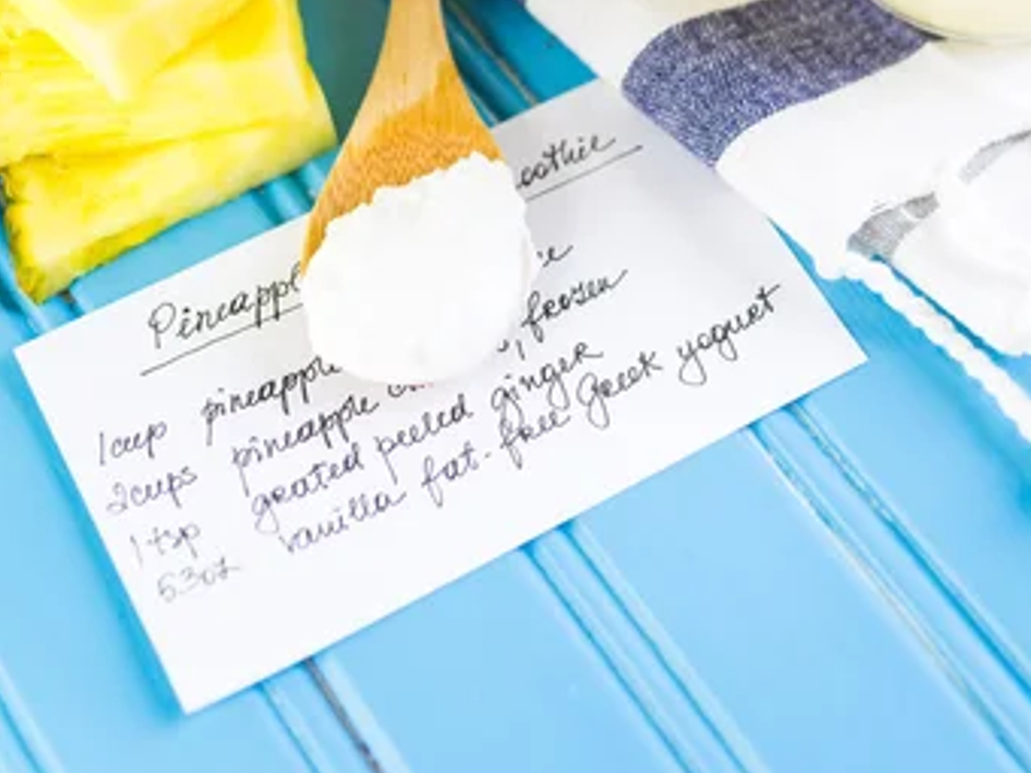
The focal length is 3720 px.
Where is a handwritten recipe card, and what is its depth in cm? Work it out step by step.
Pixel: (419, 471)
Endpoints: (104, 532), (789, 259)
Size in the image = √((789 - 104)² + (532 - 259)²) = 737 px
True size ≈ 12.3 cm
Distance from the camera = focal length × true size / size in the image = 3720 × 12.3 / 737 = 62.1 cm
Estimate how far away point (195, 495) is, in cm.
61.4
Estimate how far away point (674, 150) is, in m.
0.654
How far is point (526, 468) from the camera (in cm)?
61.4
